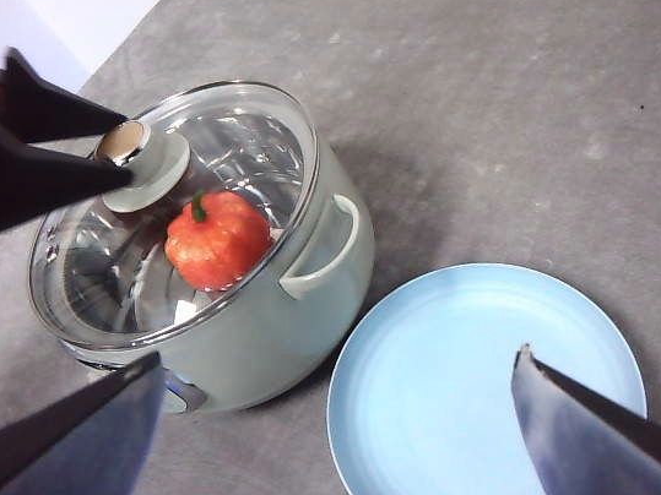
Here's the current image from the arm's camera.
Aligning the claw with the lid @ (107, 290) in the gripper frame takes 0.174 metres to the left and 0.101 metres down.
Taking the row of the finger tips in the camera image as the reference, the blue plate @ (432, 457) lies below it.
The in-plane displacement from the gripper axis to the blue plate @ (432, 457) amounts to 0.061 metres to the right and 0.181 metres down.
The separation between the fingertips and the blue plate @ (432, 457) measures 0.260 metres.
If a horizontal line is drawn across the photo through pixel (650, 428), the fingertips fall above it.
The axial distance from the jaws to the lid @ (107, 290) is 0.266 metres.
